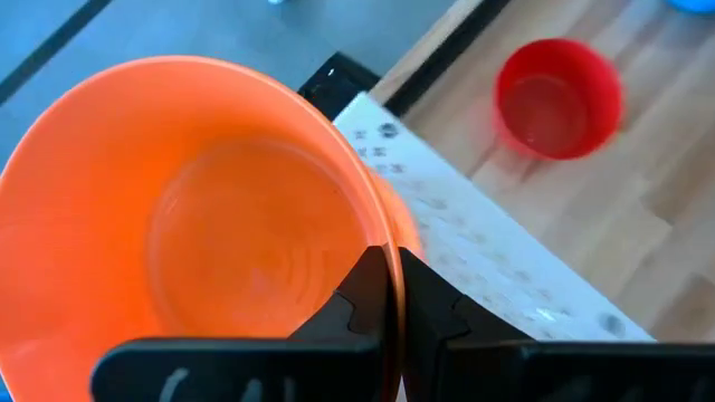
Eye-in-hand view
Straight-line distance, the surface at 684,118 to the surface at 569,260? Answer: My estimate is 19.4 centimeters.
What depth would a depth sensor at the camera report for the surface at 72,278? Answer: 13.0 centimeters, roughly.
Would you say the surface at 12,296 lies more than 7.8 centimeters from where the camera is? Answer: Yes
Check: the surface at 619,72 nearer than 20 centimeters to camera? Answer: No
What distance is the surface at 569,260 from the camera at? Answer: About 36.1 centimeters.
